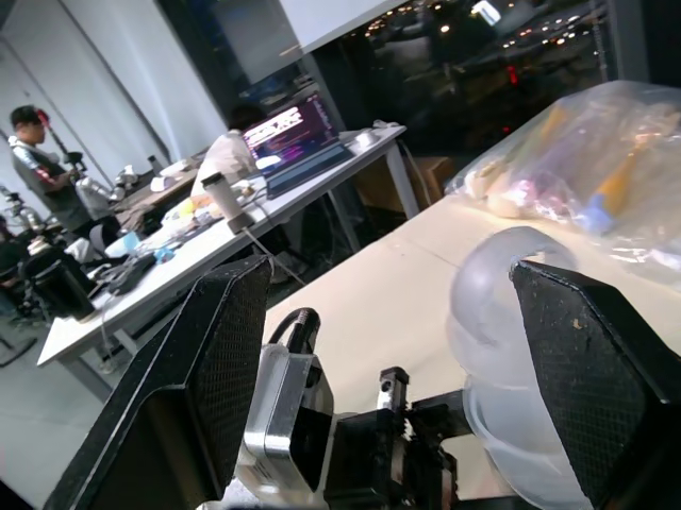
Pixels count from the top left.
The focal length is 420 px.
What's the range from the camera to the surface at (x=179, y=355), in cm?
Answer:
I'd estimate 6.3 cm.
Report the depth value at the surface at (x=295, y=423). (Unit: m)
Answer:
Roughly 0.140 m.
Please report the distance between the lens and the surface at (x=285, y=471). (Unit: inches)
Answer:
Close to 5.6 in.
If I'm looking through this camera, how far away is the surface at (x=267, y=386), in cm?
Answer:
About 15.1 cm from the camera.
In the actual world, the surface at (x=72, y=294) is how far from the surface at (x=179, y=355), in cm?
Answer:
That's roughly 151.8 cm.
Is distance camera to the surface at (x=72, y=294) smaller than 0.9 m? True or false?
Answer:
False.
